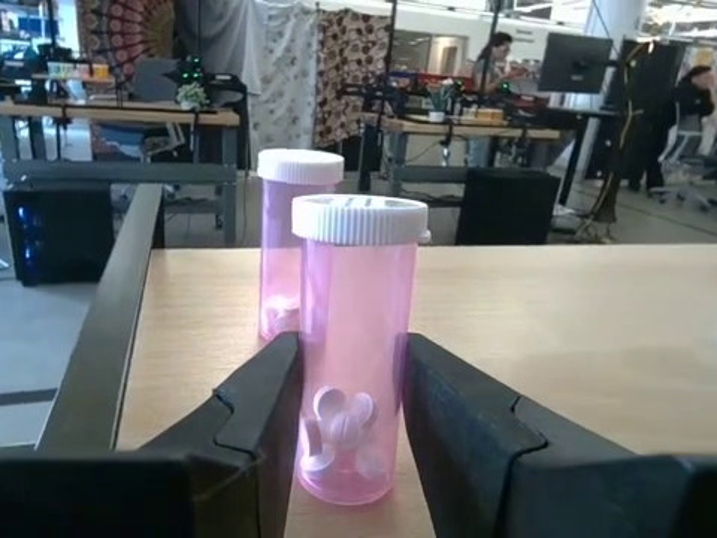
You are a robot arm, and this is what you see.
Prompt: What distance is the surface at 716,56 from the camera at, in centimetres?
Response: I'd estimate 453.7 centimetres.

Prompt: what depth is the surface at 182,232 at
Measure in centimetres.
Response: The depth is 300.0 centimetres.

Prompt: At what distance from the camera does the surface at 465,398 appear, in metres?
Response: It's about 0.076 metres away.

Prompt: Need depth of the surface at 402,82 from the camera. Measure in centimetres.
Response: Close to 355.3 centimetres.

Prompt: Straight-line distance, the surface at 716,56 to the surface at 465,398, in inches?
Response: Roughly 226.7 inches in a straight line.

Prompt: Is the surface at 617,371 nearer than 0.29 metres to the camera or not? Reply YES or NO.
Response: YES

